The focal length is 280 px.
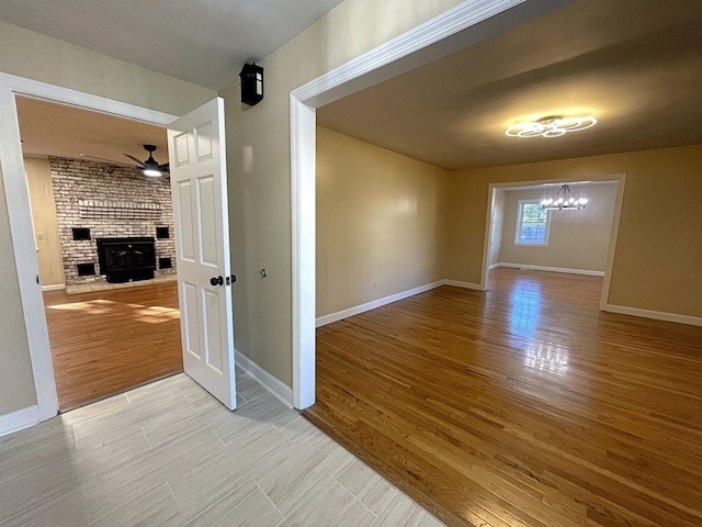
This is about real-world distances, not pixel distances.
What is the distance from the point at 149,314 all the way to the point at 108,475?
3108 mm

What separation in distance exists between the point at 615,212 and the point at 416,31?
16.6ft

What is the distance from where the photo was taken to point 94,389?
2.27 m

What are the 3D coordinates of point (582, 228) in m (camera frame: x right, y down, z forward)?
(6.22, -0.93, 7.60)

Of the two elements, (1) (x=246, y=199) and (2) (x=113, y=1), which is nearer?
(2) (x=113, y=1)

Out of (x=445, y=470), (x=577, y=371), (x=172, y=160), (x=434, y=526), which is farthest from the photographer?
(x=577, y=371)

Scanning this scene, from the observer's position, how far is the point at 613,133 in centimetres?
337

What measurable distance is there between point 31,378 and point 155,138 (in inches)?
125

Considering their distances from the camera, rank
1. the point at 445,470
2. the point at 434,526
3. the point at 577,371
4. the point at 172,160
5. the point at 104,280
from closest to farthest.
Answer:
the point at 434,526, the point at 445,470, the point at 172,160, the point at 577,371, the point at 104,280

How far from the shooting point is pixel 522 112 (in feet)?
9.18

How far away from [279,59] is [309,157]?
2.33ft

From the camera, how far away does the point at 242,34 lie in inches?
68.3

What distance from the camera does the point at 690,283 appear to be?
399cm

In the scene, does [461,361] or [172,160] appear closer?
[172,160]

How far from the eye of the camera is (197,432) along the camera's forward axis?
1.84 m

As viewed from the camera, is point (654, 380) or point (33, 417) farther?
point (654, 380)

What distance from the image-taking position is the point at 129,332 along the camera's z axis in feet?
11.3

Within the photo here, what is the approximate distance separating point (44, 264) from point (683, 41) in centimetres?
868

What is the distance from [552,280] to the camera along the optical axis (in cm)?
687

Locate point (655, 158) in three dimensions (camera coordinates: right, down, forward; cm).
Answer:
(439, -151, 409)

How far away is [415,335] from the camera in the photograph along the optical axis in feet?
11.5

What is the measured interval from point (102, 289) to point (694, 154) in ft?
32.1

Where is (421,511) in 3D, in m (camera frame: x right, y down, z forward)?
(0.34, 1.18, 1.36)
